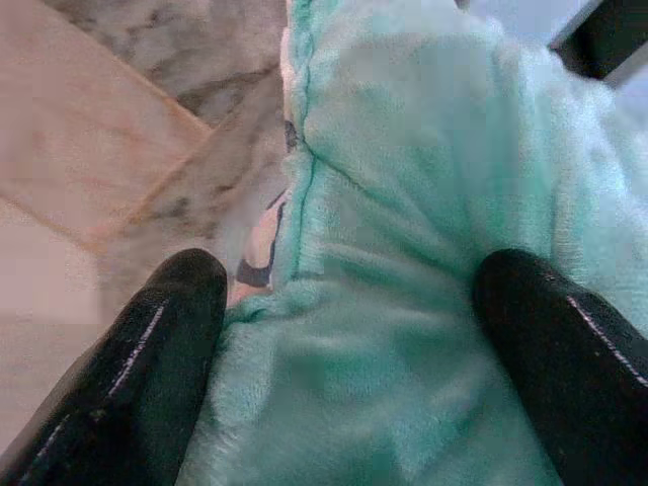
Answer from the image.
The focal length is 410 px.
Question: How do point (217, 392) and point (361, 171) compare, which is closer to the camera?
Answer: point (217, 392)

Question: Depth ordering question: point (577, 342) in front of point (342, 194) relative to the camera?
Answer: Yes.

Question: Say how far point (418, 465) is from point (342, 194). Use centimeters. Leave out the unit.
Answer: 6.0

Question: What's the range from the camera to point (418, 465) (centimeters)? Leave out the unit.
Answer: 7.6

